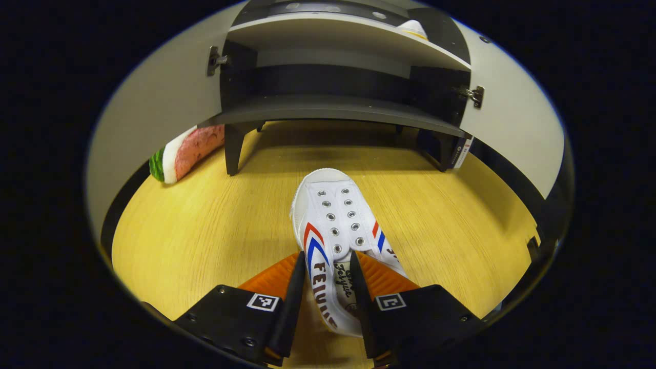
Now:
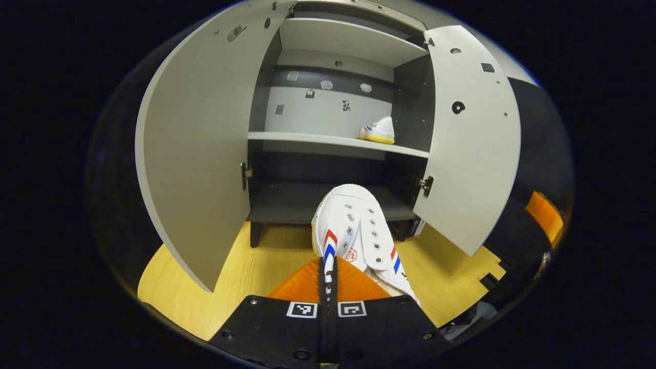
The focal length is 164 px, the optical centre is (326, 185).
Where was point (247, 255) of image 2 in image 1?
[222, 188]
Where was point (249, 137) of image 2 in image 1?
[231, 29]
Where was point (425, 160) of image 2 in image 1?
[467, 73]
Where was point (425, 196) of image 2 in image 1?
[476, 108]
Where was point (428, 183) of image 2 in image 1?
[477, 95]
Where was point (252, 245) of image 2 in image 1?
[230, 172]
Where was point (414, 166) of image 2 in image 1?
[453, 77]
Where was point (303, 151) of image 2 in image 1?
[306, 60]
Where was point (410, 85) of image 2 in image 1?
out of view
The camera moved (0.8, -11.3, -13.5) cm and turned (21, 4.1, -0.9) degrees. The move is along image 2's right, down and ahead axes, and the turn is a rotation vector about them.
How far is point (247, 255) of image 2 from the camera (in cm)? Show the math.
Same point in image 1: (222, 188)
Lens distortion: too large to triangulate
Depth ≈ 33.2 cm
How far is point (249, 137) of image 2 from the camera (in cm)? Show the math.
Same point in image 1: (231, 29)
Lens distortion: too large to triangulate
Depth ≈ 28.7 cm
